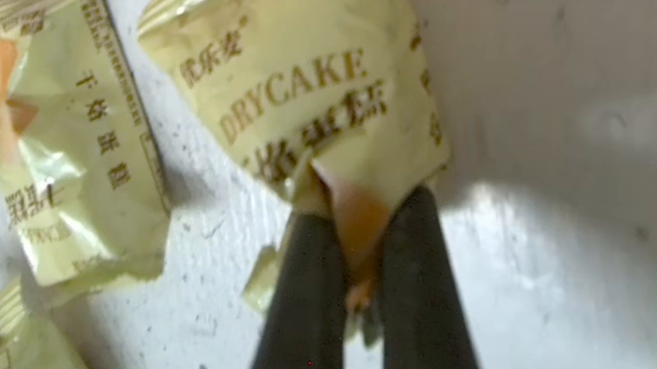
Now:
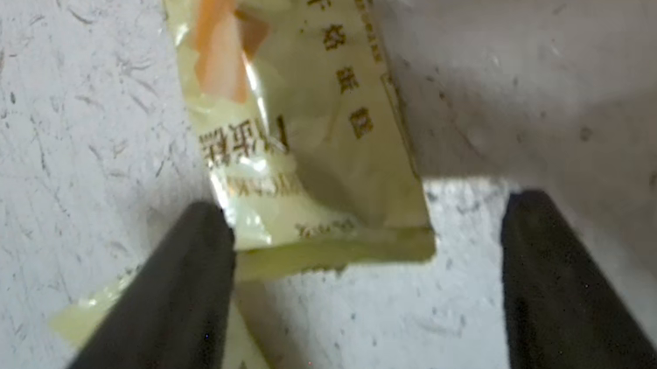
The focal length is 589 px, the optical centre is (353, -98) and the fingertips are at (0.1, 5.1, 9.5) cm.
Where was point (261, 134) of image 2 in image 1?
[41, 194]
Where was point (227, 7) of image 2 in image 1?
[5, 97]
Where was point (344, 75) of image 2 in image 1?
[105, 139]
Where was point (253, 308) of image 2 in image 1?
[82, 332]
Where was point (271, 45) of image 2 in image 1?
[39, 123]
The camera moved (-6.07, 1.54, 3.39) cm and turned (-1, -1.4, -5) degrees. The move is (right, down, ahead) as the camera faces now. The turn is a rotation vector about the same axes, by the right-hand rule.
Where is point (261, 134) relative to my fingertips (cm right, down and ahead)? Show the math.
In image 1: (41, 194)
Lens distortion: small
With the camera's turn undone = (41, 194) rotated by (1, 1.4, 5) degrees = (38, 151)
Disparity in x = 38 − 261 = -223 px
Pixels from centre = 38 − 353 = -315 px
Depth = (focal length × move right − pixels from centre × move ahead) / disparity = (589 × (-6.07) − (-315) × 3.39) / (-223) = (-3575.23 − (-1067.85)) / (-223) = -2507.38 / (-223) = 11.2 cm
Right of the camera ≈ -1.8 cm
Down from the camera ≈ 4.2 cm
Offset = (right, down, depth) − fingertips = (-1.8, 4.2, 11.2) − (0.1, 5.1, 9.5) = (-1.9, -0.9, 1.7) cm
If I closed now, would that point be between the fingertips? no
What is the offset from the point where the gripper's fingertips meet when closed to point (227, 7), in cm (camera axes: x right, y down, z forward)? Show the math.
In image 1: (5, 97)
Lens distortion: small
With the camera's turn undone = (5, 97) rotated by (1, 1.4, 5) degrees = (11, 53)
Disparity in x = 11 − 227 = -216 px
Pixels from centre = 11 − 353 = -342 px
Depth = (focal length × move right − pixels from centre × move ahead) / disparity = (589 × (-6.07) − (-342) × 3.39) / (-216) = (-3575.23 − (-1159.38)) / (-216) = -2415.85 / (-216) = 11.2 cm
Right of the camera = (x − centre x) × depth / focal length = (227 − 353) × 11.2 / 589 = -2.4 cm
Down from the camera = (y − centre y) × depth / focal length = (7 − (-98)) × 11.2 / 589 = 2.0 cm
Offset = (right, down, depth) − fingertips = (-2.4, 2.0, 11.2) − (0.1, 5.1, 9.5) = (-2.5, -3.1, 1.7) cm
If I closed now, would that point be between the fingertips? no
